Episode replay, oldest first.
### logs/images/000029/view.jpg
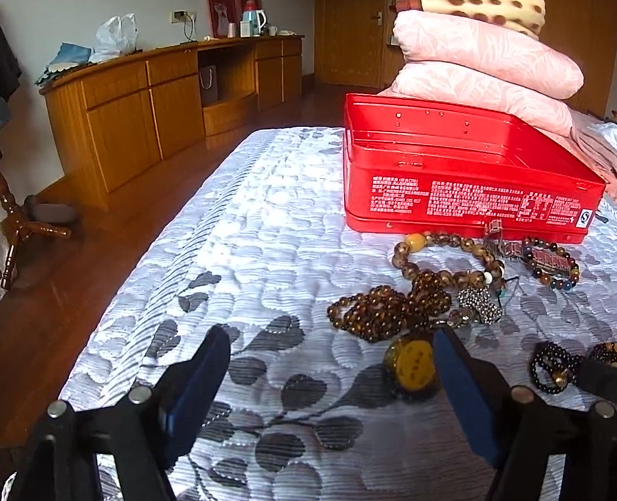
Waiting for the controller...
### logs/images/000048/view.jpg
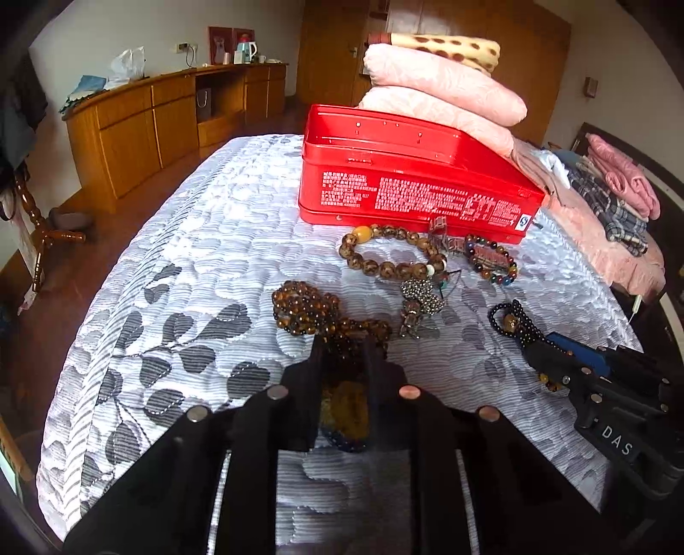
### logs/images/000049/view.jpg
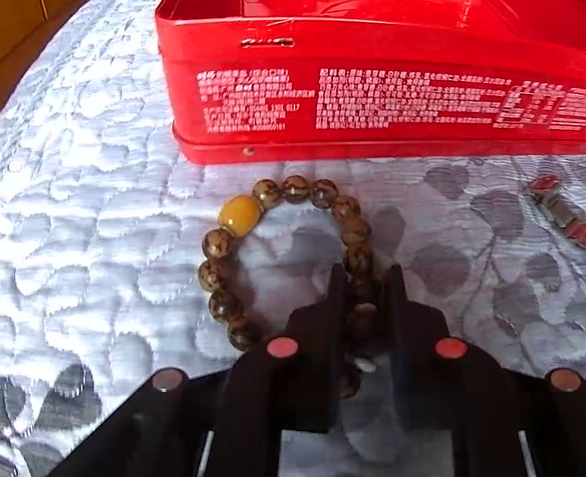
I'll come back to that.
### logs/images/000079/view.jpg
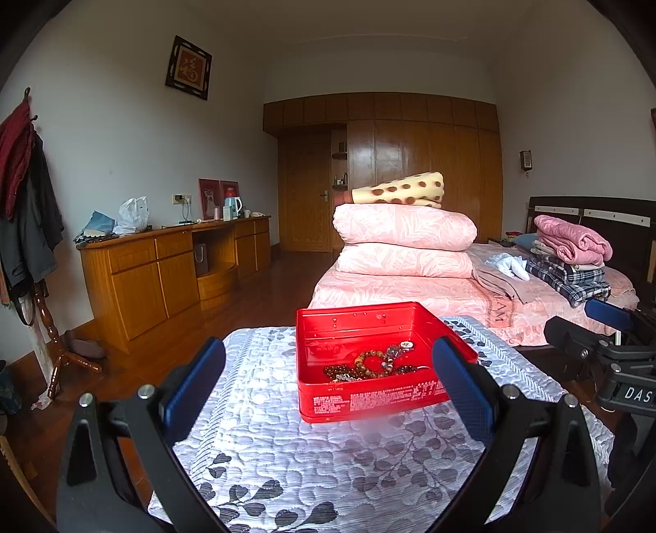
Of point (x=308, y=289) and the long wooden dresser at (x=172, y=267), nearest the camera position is the long wooden dresser at (x=172, y=267).
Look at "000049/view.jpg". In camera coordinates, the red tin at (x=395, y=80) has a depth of 0.12 m.
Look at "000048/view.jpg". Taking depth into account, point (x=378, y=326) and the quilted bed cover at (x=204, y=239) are 0.15 m apart.
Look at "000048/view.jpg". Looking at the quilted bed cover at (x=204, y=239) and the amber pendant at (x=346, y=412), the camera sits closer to the amber pendant.
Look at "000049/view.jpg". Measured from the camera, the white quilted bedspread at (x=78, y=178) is 0.15 m away.
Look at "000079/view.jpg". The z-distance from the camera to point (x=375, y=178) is 3.31 m.
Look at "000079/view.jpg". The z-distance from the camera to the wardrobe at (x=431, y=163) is 3.09 m.
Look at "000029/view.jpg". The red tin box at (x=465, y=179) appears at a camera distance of 0.20 m.
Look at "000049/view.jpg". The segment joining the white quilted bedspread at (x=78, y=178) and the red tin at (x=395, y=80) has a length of 0.15 m.
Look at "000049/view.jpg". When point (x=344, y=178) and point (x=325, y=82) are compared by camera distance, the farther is point (x=344, y=178).
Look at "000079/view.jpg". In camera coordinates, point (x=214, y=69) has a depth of 2.06 m.
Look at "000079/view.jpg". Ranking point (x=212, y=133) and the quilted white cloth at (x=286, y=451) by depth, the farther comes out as point (x=212, y=133).
